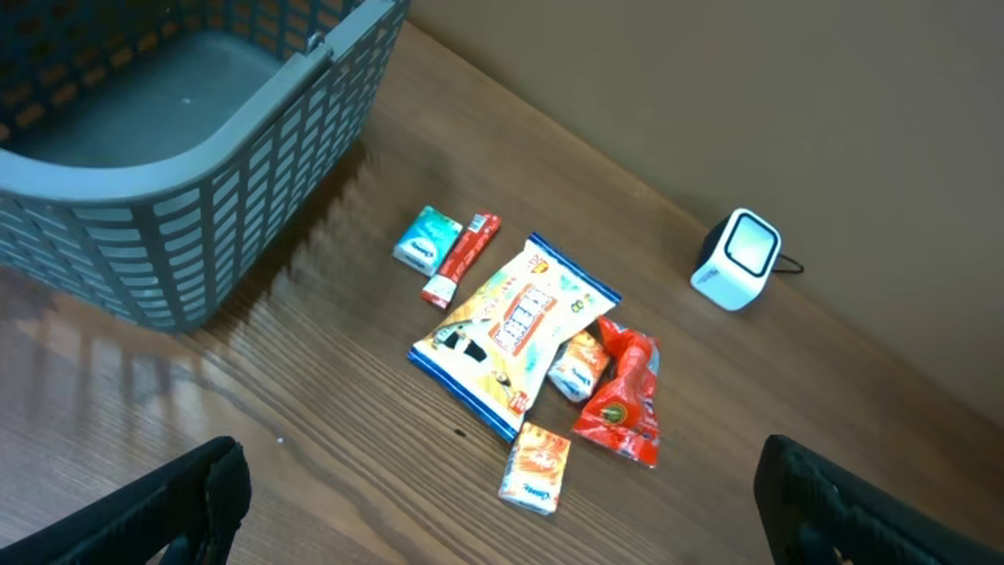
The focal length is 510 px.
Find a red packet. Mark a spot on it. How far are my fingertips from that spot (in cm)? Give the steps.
Where the fingertips would meet: pixel (496, 463), depth ≈ 9.5 cm
Red packet: pixel (618, 424), depth ≈ 54.9 cm
Forward = object depth - fingertip depth = 54.9 - 9.5 = 45.4 cm
Right of the fingertips ≈ 12.7 cm
Down from the fingertips ≈ 11.8 cm
Total distance = √(forward² + right² + down²) = √(45.4² + 12.7² + 11.8²) = 48.6 cm
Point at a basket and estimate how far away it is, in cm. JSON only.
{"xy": [185, 104], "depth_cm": 54.7}
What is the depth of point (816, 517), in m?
0.078
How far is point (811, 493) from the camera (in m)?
0.078
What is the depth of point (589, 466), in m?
0.547
